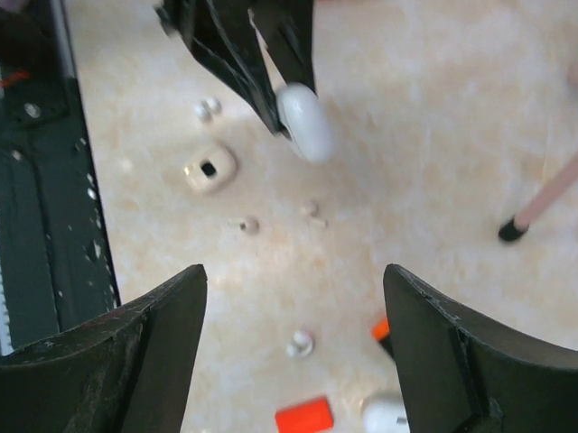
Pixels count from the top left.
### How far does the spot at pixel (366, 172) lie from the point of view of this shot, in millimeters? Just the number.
403

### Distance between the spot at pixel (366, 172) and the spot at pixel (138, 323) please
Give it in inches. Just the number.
13.4

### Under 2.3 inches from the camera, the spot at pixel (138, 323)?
no

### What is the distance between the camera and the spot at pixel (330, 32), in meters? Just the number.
0.435

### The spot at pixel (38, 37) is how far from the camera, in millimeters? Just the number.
451

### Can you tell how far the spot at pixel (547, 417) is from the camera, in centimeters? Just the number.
5.3

